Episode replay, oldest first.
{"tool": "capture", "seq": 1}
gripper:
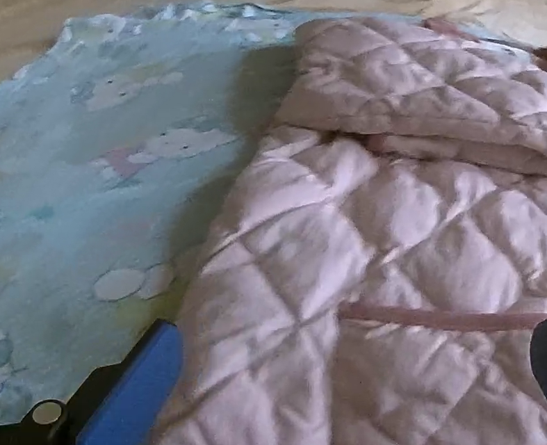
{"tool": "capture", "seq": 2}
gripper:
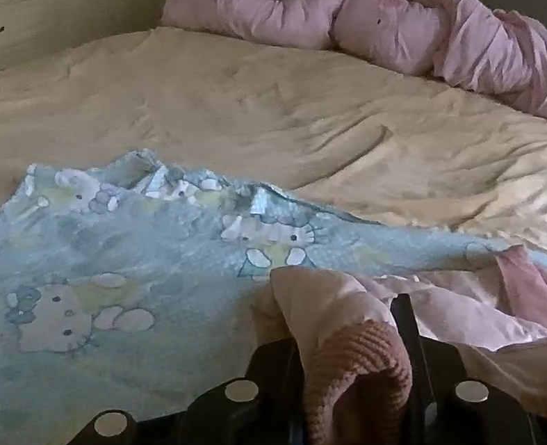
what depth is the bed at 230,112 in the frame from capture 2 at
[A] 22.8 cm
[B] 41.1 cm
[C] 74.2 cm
C

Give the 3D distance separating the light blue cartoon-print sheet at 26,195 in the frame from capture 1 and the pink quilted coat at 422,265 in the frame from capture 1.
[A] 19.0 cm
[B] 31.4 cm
B

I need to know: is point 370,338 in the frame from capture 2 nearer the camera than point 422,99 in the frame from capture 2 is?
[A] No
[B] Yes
B

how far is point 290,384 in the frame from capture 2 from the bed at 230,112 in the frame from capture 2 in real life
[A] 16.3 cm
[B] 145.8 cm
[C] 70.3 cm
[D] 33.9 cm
C

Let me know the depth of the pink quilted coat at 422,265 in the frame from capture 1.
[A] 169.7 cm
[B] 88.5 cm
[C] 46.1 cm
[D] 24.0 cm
D

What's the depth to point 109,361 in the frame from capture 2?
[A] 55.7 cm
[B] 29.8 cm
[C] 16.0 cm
B

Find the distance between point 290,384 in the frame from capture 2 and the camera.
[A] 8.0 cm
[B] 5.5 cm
A

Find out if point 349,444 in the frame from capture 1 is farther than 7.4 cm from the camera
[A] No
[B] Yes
B

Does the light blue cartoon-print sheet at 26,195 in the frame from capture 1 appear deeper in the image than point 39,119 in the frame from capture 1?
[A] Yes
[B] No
B

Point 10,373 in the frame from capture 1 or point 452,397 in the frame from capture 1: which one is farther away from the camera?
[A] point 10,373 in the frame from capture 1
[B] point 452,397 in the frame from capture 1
A

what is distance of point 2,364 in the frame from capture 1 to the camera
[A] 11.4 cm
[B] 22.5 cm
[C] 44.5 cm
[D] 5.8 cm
B

